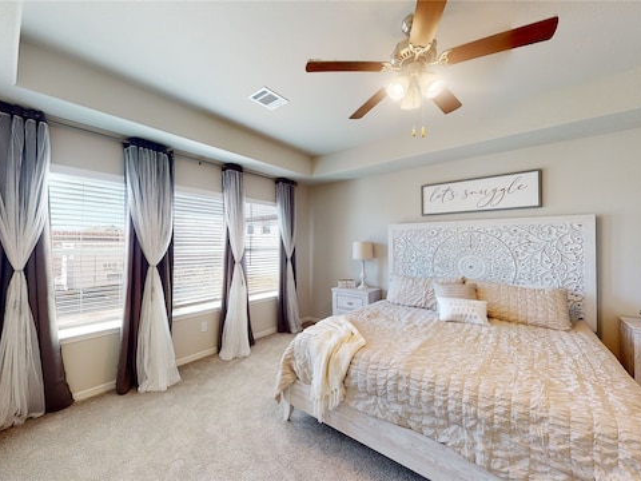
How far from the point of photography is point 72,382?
2.34 metres

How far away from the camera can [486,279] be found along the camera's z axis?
3.09 meters

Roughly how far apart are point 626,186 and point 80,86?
4475 millimetres

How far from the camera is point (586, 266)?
2.62 meters

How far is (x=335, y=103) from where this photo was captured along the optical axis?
8.36 feet

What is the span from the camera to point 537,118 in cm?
246

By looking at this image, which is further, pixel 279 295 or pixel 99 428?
pixel 279 295

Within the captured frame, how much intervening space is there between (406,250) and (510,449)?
252cm

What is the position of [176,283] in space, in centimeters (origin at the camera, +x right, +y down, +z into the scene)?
(-162, 49, 314)

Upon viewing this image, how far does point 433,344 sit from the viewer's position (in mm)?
1990

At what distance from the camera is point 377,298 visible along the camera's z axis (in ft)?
12.7

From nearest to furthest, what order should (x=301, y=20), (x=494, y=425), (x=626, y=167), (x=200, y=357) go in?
(x=494, y=425)
(x=301, y=20)
(x=626, y=167)
(x=200, y=357)

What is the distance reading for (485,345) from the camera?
1974 mm

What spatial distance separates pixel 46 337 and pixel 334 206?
140 inches

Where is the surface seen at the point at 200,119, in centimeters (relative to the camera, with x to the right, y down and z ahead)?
(-116, -117, 270)

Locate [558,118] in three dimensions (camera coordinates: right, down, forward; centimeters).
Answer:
(197, -101, 236)

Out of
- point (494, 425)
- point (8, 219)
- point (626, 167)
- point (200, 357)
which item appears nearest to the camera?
point (494, 425)

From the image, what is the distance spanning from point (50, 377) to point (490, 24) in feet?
12.8

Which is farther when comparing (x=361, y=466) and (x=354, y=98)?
(x=354, y=98)

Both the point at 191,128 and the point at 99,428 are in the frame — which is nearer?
the point at 99,428

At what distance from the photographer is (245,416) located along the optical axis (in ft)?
7.19

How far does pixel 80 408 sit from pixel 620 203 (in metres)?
4.90

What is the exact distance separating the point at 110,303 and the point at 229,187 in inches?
68.0
